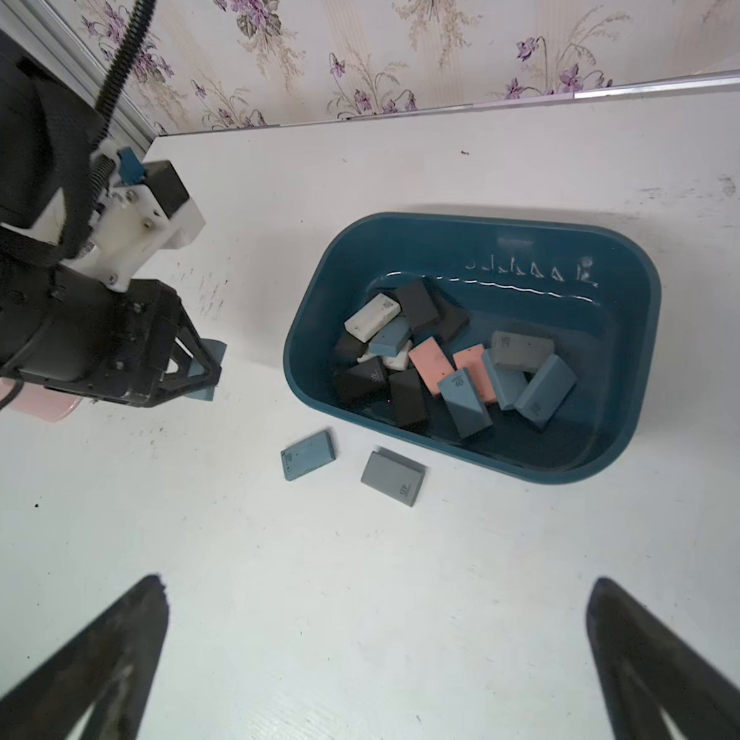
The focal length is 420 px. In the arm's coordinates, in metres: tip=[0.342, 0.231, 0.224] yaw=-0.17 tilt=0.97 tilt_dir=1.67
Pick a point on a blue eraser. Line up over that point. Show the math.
Blue eraser: pixel (554, 382)
Going straight down, the gripper lands at: (488, 593)
Gap right in the image: about 0.062 m
Gap up in the image: about 0.124 m
Image right, in the arm's axes = (cos(yaw), sin(yaw)) = (cos(-0.17), sin(-0.17)) = (0.986, -0.169)
Image up, in the arm's axes = (-sin(yaw), cos(yaw)) = (0.169, 0.986)
Move = gap right * image right + gap up * image up = 0.062 * (0.986, -0.169) + 0.124 * (0.169, 0.986) = (0.082, 0.112) m
Target = tip + move = (0.342, 0.231) + (0.082, 0.112) = (0.424, 0.343) m
Length of the move = sqrt(0.082^2 + 0.112^2) = 0.139 m
Already lined up (within 0.02 m)? 0.139 >= 0.02, so no
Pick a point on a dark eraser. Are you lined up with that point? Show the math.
Dark eraser: pixel (362, 379)
Going straight down, the gripper lands at: (488, 593)
Gap right in the image: about -0.083 m
Gap up in the image: about 0.149 m
Image right, in the arm's axes = (cos(yaw), sin(yaw)) = (cos(-0.17), sin(-0.17)) = (0.986, -0.169)
Image up, in the arm's axes = (-sin(yaw), cos(yaw)) = (0.169, 0.986)
Move = gap right * image right + gap up * image up = -0.083 * (0.986, -0.169) + 0.149 * (0.169, 0.986) = (-0.057, 0.161) m
Target = tip + move = (0.342, 0.231) + (-0.057, 0.161) = (0.285, 0.392) m
Length of the move = sqrt((-0.057)^2 + 0.161^2) = 0.171 m
Lined up (within 0.02 m)? 0.171 >= 0.02, so no
